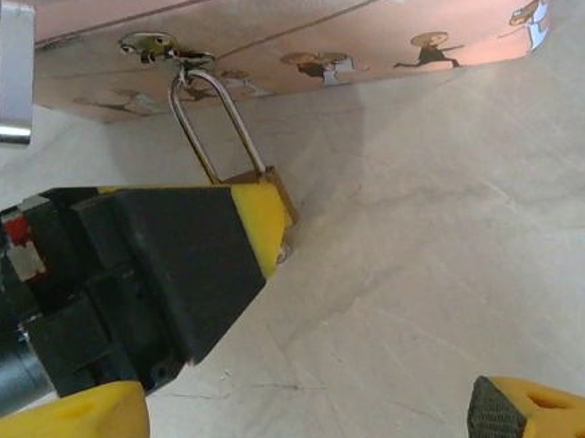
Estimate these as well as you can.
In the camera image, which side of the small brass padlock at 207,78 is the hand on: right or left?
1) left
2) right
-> 2)
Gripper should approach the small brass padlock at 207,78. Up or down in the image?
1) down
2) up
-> 2)
